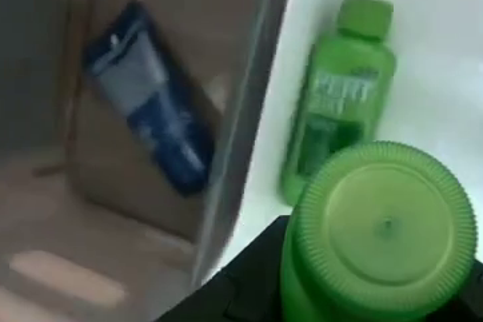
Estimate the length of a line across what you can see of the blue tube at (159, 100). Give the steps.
True size ~ 3.8 cm
Opposite edges: (127, 123), (188, 80)
Size in the image = sqrt((188 - 127)**2 + (123 - 80)**2) = 75 px
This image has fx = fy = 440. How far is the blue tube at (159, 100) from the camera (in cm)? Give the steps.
Depth = focal length * true size / size in the image = 440 * 3.8 / 75 = 22.3 cm
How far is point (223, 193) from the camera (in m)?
0.163
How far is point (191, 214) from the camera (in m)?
0.245
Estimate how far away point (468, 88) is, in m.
0.198
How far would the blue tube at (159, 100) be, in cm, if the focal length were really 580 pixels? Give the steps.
Depth = focal length * true size / size in the image = 580 * 3.8 / 75 = 29.4 cm
